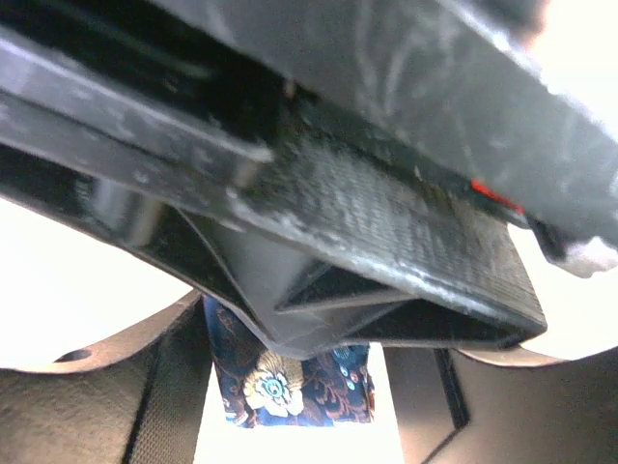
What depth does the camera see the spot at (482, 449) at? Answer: 70 millimeters
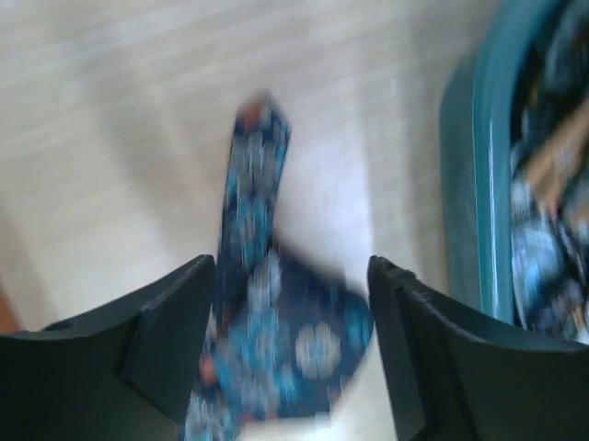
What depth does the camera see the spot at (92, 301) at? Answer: 223 millimeters
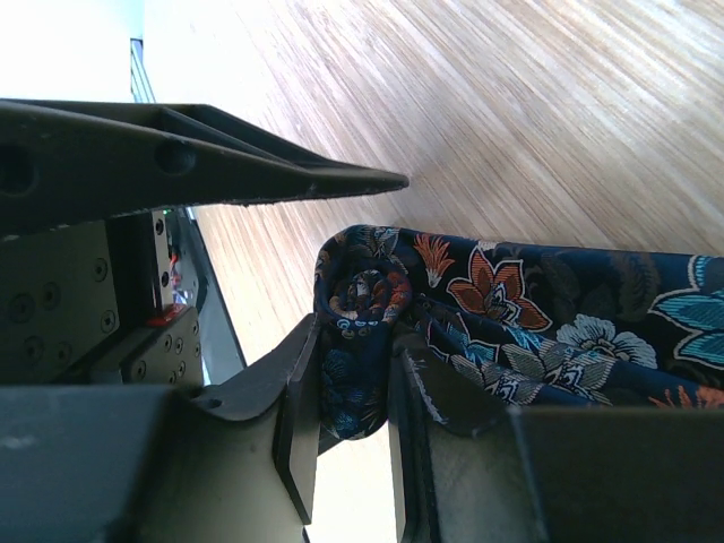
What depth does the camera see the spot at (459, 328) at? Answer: 126 millimeters
